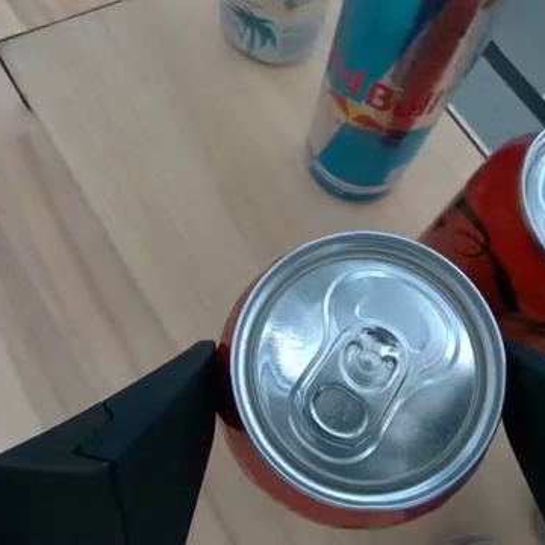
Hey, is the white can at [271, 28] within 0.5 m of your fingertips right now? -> Yep
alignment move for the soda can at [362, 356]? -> Just 0.001 m to the left and 0.006 m up.
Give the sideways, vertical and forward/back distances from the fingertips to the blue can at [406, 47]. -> Move the gripper 0.018 m to the right, 0.069 m up and 0.076 m forward.
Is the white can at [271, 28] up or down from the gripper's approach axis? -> In the tool frame, the vertical direction toward the white can at [271, 28] is up.
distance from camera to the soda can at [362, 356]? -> Its depth is about 0.098 m.
